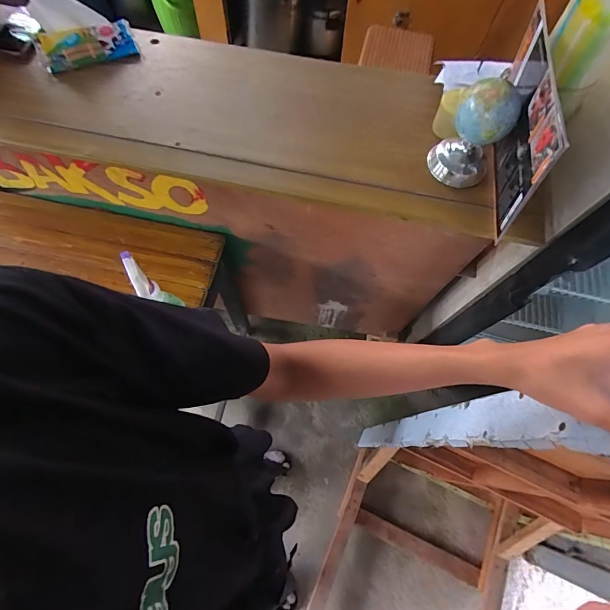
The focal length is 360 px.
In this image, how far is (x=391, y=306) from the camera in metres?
1.204

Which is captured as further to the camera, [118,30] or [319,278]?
[319,278]

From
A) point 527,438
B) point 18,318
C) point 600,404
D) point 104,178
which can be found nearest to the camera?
point 18,318

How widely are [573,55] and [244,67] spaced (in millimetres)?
607

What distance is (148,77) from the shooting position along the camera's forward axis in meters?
0.757

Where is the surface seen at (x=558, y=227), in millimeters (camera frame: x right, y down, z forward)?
(451, -137, 640)

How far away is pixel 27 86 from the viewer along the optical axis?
72.3 centimetres

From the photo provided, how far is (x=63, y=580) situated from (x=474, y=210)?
719 millimetres

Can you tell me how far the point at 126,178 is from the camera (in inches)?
30.59

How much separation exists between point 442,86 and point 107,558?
0.915 metres

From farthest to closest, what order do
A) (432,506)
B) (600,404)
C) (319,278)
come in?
(432,506)
(319,278)
(600,404)

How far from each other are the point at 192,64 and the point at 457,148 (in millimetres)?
574

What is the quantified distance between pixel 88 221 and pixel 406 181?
79.3cm

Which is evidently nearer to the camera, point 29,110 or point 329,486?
point 29,110

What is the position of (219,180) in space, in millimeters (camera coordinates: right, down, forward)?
(-161, -234, 675)

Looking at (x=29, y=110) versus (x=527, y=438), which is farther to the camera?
(x=29, y=110)

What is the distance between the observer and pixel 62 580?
0.593ft

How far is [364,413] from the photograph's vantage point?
1512 millimetres

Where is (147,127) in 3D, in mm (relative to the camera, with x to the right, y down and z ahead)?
(-301, -338, 687)

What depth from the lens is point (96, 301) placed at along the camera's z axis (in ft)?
0.796

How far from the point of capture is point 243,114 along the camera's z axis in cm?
72.8

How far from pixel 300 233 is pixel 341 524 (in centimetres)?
106.9

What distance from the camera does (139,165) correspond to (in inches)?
25.97
